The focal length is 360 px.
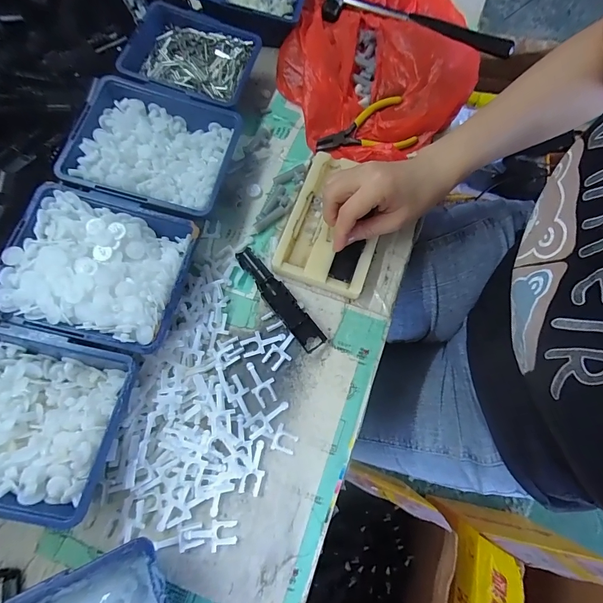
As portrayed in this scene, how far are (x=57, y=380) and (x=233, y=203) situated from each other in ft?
0.743

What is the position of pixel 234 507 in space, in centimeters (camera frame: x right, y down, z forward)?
(-5.4, 16.9, 29.8)

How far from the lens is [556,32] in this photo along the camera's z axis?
4.930ft

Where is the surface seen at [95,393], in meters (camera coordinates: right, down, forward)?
(-0.167, 0.074, 0.296)

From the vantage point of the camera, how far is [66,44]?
0.389 m

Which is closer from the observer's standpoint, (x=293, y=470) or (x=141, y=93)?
(x=293, y=470)

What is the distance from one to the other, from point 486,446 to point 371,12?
0.539m

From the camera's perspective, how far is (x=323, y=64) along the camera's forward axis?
1.291ft

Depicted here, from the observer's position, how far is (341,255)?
33.9 centimetres

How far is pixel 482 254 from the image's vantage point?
39.4 cm

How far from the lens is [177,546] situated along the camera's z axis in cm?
28.8

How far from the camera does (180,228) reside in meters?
0.324

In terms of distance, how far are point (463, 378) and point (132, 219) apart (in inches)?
15.23

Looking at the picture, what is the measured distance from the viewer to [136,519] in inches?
11.25

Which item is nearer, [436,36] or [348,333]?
[348,333]

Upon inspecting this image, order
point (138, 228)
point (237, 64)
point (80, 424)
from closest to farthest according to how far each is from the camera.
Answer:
point (80, 424)
point (138, 228)
point (237, 64)

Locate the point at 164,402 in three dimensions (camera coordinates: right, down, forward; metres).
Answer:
(-0.113, 0.084, 0.300)

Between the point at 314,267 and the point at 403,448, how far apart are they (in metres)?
0.248

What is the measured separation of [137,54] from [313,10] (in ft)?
0.734

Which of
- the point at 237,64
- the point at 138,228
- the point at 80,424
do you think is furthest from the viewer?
the point at 237,64

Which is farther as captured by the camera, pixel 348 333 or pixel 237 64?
pixel 237 64

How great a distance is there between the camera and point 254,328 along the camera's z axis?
1.119 feet

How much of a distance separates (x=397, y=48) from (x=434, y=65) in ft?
0.168
